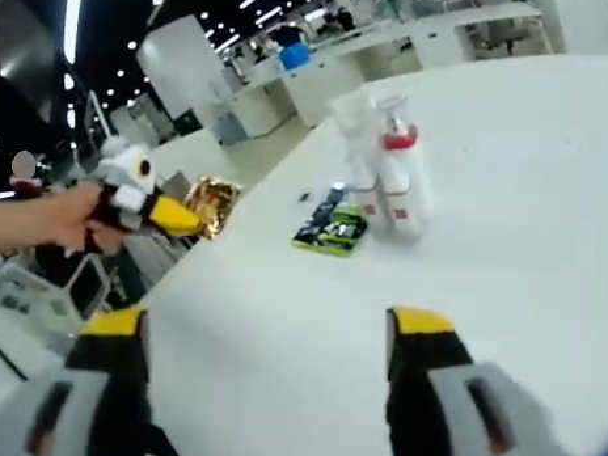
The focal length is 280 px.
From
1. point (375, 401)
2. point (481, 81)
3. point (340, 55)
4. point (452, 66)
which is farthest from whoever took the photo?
point (340, 55)

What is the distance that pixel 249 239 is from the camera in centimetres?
50.2

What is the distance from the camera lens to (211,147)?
2.003m

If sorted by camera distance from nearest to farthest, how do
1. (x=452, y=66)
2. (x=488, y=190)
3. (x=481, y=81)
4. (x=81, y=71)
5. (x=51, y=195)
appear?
(x=51, y=195), (x=488, y=190), (x=481, y=81), (x=452, y=66), (x=81, y=71)

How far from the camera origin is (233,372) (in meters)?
0.288

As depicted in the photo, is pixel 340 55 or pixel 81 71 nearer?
pixel 340 55

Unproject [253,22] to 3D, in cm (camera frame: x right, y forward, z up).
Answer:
(-83.7, 400.1, 379.3)

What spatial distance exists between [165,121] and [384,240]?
5178mm

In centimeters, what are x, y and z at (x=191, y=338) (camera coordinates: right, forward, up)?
(-15.7, 35.7, -16.8)

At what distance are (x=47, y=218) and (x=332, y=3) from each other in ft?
19.489

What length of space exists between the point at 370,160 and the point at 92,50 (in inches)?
186.84

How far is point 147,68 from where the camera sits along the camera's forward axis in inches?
142.44

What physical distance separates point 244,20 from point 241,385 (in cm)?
549.3

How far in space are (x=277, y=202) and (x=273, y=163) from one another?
2.298 m

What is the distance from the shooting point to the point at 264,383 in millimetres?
265

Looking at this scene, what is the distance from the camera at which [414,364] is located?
0.074 m

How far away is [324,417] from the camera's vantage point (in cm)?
21.1

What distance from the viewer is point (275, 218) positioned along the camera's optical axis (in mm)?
519

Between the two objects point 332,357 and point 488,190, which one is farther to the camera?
point 488,190

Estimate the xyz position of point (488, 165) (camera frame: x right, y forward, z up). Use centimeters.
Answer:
(29.0, 34.9, 8.3)

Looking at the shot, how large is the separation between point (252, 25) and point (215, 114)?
1953 mm

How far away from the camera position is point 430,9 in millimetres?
2623

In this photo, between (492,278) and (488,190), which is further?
(488,190)
